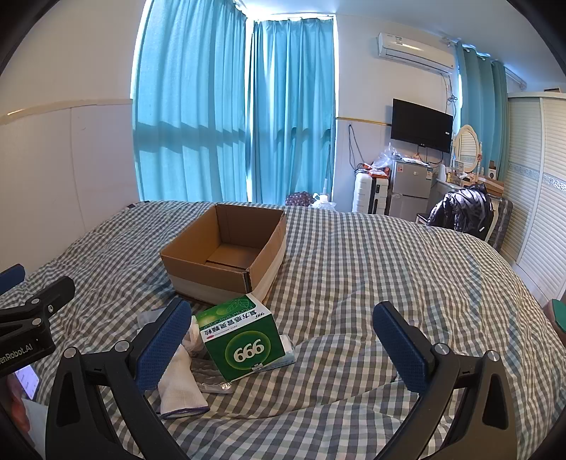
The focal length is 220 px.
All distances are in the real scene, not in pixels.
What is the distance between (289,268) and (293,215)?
241 mm

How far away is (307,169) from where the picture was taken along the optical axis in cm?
235.7

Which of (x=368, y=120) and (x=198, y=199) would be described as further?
(x=368, y=120)

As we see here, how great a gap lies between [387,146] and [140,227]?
220.4cm

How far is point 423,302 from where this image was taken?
0.36 m

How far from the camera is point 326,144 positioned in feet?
7.13

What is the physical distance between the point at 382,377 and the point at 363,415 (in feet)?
0.23

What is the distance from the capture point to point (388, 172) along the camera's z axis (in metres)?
1.77

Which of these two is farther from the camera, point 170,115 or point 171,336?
point 170,115

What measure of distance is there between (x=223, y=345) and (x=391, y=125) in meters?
2.34

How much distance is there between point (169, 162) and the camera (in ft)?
3.62

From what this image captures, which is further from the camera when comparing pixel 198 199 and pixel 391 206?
pixel 391 206

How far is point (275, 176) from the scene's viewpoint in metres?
2.39

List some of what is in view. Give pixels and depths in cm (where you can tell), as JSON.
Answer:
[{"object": "checked bedspread", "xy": [371, 276], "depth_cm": 44.1}, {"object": "wardrobe", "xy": [534, 197]}, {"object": "white sock", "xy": [180, 385], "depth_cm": 19.6}, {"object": "small fridge", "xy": [410, 187], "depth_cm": 168.7}, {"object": "TV", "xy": [421, 124], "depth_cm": 165.1}]

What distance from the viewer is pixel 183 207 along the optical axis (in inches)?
30.54

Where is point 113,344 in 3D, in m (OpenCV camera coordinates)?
(-0.287, 0.182, 0.253)

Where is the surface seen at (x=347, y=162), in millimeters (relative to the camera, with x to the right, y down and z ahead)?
(672, -779, 2102)

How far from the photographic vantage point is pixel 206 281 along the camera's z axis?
0.34 metres
